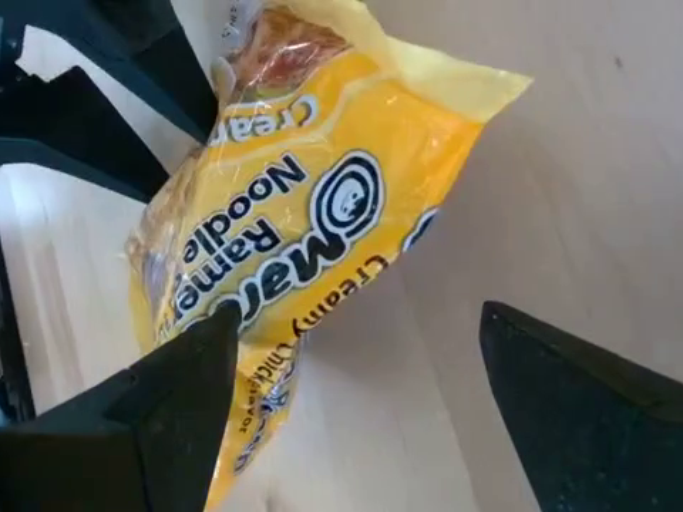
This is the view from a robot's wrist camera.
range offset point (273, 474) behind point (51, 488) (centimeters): 13.8
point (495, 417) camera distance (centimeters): 13.0
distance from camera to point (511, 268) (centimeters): 12.5
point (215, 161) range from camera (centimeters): 12.4
